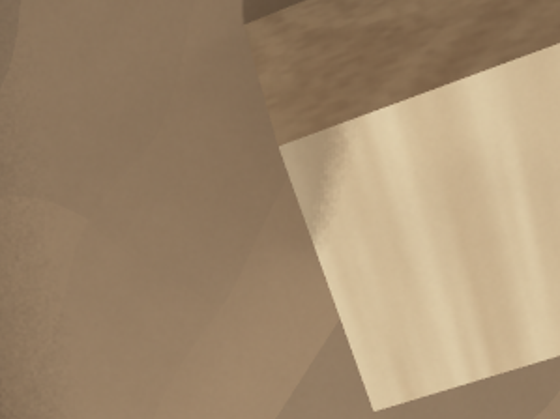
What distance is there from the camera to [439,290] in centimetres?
14.5

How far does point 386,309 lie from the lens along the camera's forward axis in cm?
14.5

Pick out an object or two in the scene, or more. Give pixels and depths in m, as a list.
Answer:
- block [459,165]: 0.135 m

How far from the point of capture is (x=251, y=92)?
18.2cm

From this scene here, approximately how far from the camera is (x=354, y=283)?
0.467 feet

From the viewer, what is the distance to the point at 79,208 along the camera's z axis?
18.9 cm

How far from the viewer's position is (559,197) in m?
0.14

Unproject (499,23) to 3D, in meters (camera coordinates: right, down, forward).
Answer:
(0.030, -0.026, 0.139)

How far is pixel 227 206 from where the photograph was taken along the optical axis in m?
0.19

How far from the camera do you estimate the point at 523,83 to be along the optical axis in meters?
0.13
